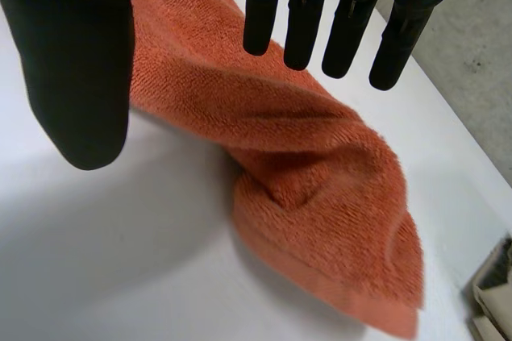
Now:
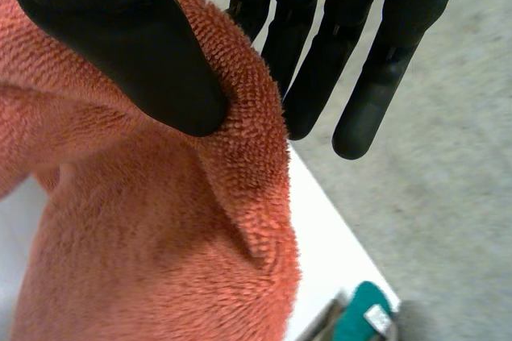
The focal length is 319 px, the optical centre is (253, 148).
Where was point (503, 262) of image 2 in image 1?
out of view
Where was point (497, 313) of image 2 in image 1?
out of view
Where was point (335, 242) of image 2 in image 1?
[491, 182]
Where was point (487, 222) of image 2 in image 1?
out of view
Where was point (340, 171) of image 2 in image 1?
[494, 104]
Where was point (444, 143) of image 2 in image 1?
out of view
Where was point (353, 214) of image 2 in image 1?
[507, 156]
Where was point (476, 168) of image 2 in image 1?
out of view
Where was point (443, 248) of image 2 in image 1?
out of view
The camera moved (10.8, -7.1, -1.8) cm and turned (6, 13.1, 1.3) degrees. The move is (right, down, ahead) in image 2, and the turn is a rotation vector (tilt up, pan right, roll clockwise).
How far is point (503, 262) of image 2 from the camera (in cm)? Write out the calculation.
In image 1: out of view, so can't triangulate
Depth ~ 54.8 cm
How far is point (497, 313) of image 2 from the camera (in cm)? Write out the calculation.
In image 1: out of view, so can't triangulate
Depth ~ 56.5 cm
